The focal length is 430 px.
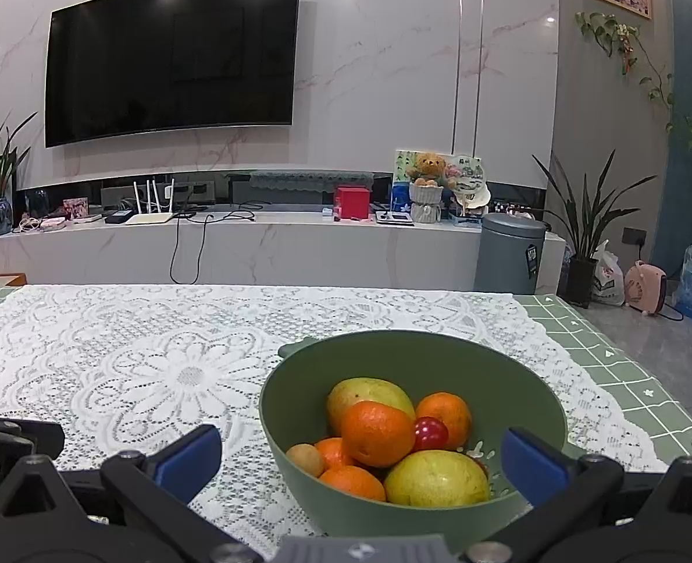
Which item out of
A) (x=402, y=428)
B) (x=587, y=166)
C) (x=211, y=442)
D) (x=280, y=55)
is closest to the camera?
(x=211, y=442)

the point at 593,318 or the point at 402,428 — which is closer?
the point at 402,428

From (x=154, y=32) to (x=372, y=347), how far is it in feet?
6.19

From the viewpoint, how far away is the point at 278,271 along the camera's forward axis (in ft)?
5.74

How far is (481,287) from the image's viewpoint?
1.66 meters

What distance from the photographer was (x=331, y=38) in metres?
1.70

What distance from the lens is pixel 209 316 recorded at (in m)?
0.58

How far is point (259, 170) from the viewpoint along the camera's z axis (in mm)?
1907

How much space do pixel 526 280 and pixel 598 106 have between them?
1.09 m

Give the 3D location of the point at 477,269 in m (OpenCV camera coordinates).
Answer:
(0.520, -0.052, 1.677)

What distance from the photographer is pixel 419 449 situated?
0.923ft

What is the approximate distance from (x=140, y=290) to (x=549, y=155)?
6.242ft

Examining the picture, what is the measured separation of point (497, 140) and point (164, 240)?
153.0cm

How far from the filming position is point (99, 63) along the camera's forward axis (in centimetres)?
158.2

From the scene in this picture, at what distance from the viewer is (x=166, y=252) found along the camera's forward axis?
1706mm

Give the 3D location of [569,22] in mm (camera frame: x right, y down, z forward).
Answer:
(1081, -1325, 1685)

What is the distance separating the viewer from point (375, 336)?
1.162ft

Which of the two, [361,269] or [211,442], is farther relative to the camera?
[361,269]

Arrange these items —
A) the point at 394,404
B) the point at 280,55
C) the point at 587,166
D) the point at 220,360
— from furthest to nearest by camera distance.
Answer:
the point at 587,166, the point at 280,55, the point at 220,360, the point at 394,404

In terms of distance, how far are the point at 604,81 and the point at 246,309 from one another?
213.4 cm

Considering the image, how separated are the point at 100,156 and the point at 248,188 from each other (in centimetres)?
77.0

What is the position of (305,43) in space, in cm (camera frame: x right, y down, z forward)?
(-18.3, -104.7, 170.5)

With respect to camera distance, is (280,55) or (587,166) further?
(587,166)
